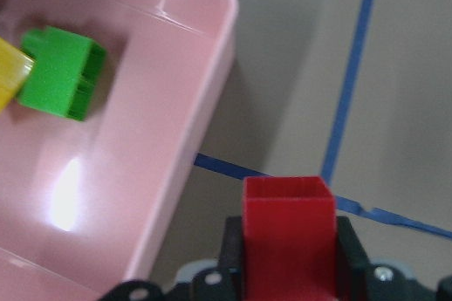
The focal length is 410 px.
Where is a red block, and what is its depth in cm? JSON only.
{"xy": [288, 212], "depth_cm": 13.5}
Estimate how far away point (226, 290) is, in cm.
10.7
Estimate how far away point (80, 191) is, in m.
0.327
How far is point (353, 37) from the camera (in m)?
0.339
